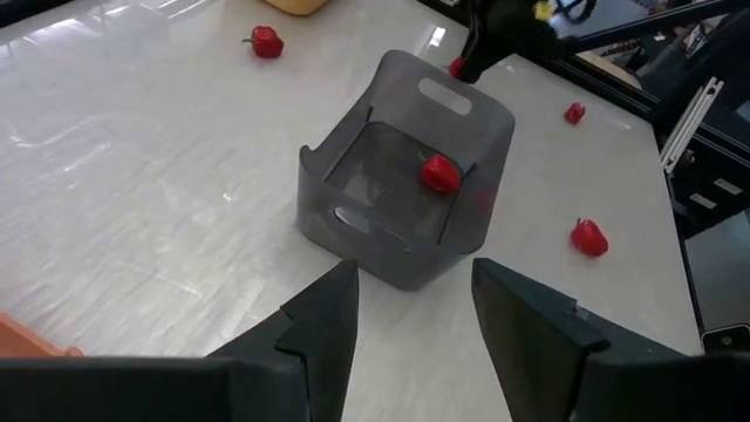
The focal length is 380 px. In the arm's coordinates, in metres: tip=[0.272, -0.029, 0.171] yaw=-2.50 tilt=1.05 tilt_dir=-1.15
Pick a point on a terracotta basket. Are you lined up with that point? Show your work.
Terracotta basket: pixel (21, 345)
Where the gripper would land if lowered straight down: (297, 406)
Error right in the image ≈ -0.142 m
Error up in the image ≈ 0.012 m
Image right, in the arm's axes = (cos(yaw), sin(yaw)) = (cos(-2.50), sin(-2.50)) = (-0.801, -0.598)
Image up, in the arm's axes = (-sin(yaw), cos(yaw)) = (0.598, -0.801)
Move = error right × image right + error up × image up = -0.142 × (-0.801, -0.598) + 0.012 × (0.598, -0.801) = (0.121, 0.075) m
New position = tip + move = (0.272, -0.029) + (0.121, 0.075) = (0.393, 0.046) m
Distance to move = √(0.121² + 0.075²) = 0.142 m
Lined up (within 0.02 m)? 0.142 ≥ 0.02, so no
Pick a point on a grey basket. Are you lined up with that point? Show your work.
Grey basket: pixel (413, 240)
Where the gripper would land if lowered straight down: (297, 406)
Error right in the image ≈ 0.049 m
Error up in the image ≈ 0.087 m
Image right, in the arm's axes = (cos(yaw), sin(yaw)) = (cos(-2.50), sin(-2.50)) = (-0.801, -0.598)
Image up, in the arm's axes = (-sin(yaw), cos(yaw)) = (0.598, -0.801)
Move = error right × image right + error up × image up = 0.049 × (-0.801, -0.598) + 0.087 × (0.598, -0.801) = (0.013, -0.099) m
New position = tip + move = (0.272, -0.029) + (0.013, -0.099) = (0.285, -0.128) m
Distance to move = √(0.013² + (-0.099)²) = 0.100 m
Lined up (within 0.02 m)? 0.100 ≥ 0.02, so no
